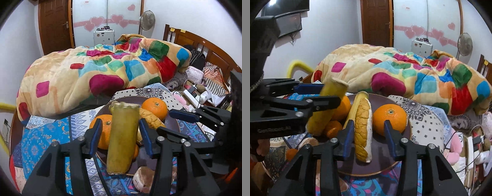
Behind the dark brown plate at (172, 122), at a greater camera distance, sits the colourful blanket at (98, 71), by 0.198 m.
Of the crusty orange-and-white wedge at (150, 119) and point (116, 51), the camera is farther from point (116, 51).
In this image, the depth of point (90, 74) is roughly 0.365 m.
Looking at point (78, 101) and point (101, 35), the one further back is point (101, 35).
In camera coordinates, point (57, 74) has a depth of 0.394 m.
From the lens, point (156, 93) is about 0.279 m away.
